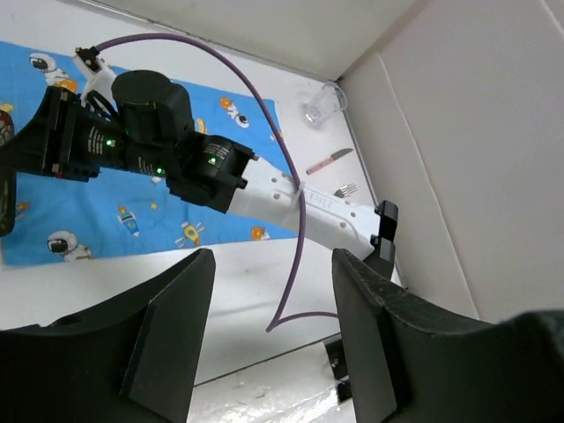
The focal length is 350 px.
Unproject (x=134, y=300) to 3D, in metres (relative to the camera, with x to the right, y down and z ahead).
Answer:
(-0.038, 0.021, 0.087)

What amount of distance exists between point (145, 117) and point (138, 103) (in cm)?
1.7

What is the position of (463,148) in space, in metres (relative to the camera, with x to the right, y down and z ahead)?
(0.446, -0.169, 0.851)

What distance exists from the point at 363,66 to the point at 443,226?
550 millimetres

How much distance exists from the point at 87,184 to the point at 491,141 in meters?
0.84

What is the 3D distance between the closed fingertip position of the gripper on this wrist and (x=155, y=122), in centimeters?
26.0

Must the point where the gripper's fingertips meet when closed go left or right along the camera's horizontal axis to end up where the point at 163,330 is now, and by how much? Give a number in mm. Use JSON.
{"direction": "left", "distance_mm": 25}

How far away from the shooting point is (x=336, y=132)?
3.288 ft

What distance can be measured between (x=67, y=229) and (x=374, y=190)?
81.6 cm

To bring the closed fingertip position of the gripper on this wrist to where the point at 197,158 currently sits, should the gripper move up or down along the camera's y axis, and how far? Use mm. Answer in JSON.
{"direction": "up", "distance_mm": 83}

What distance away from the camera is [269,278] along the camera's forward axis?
0.68 m

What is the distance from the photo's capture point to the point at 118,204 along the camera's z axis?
54.7 centimetres

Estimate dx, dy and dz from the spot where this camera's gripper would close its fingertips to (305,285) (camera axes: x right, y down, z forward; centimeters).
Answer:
(5.0, 13.0, 57.6)

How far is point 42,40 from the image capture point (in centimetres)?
56.7

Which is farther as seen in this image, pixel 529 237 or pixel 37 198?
pixel 529 237

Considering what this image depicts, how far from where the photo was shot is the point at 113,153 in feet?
1.27

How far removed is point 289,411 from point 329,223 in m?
0.39

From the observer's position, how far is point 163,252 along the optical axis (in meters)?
0.56

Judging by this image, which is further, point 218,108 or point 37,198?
point 218,108

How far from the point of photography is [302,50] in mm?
962

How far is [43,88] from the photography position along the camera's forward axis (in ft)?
1.77

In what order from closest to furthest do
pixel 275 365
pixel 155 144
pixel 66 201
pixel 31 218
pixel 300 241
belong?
pixel 155 144
pixel 300 241
pixel 31 218
pixel 66 201
pixel 275 365

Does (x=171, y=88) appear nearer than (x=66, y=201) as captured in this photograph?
Yes

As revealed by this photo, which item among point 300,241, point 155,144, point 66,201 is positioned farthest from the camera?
point 66,201

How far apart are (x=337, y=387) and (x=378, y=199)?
0.56m

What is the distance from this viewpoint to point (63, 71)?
56.8cm

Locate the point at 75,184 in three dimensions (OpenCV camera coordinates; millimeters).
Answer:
(-317, -48, 517)
